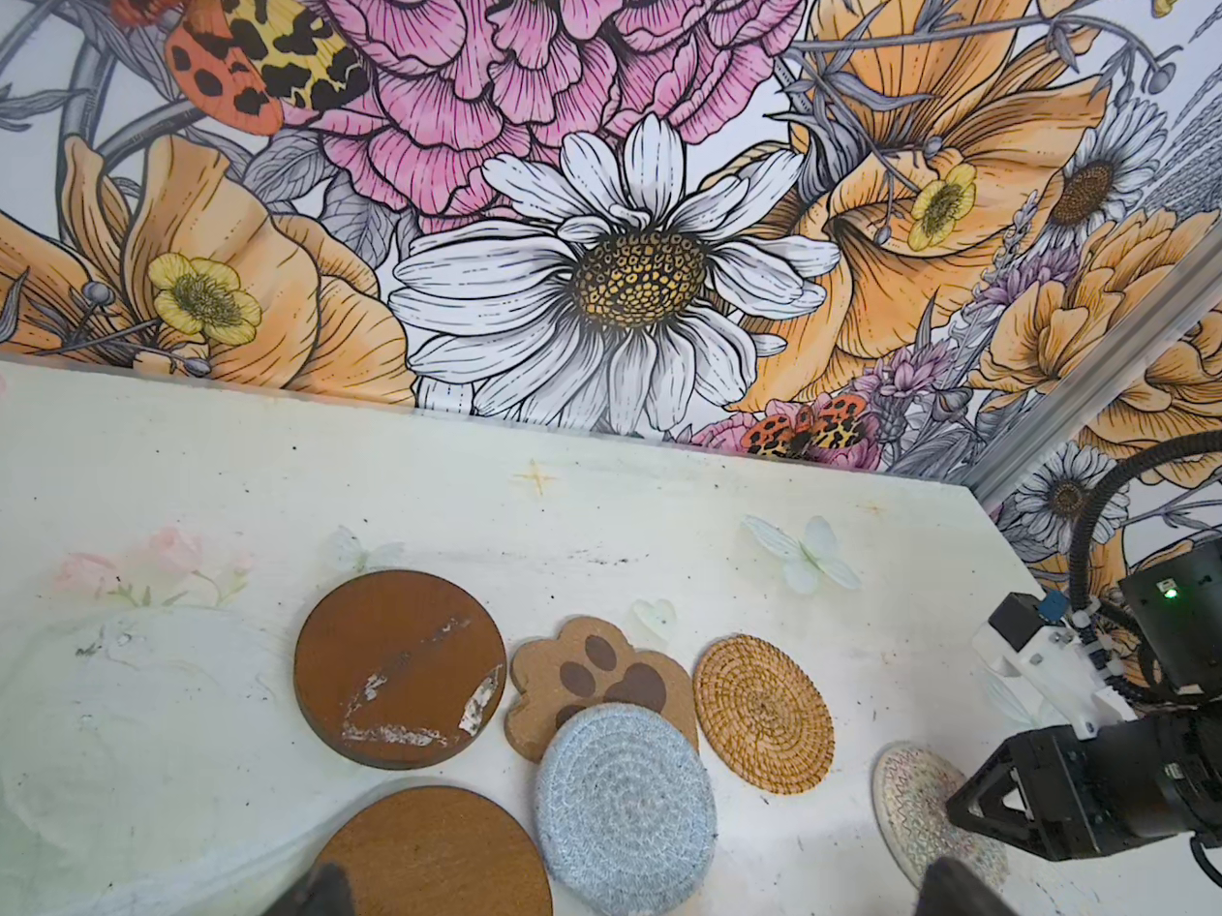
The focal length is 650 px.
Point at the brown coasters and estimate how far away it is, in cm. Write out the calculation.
Pixel: (397, 664)
Opposite edges: (293, 670), (505, 670)
Span in the image = 505 − 293 = 212 px
Real span ≈ 10.7 cm
Depth = focal length × real span ÷ span in the image = 650 × 10.7 ÷ 212 = 32.8 cm
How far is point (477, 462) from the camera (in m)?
0.486
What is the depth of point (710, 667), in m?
0.448
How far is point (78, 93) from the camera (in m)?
0.325
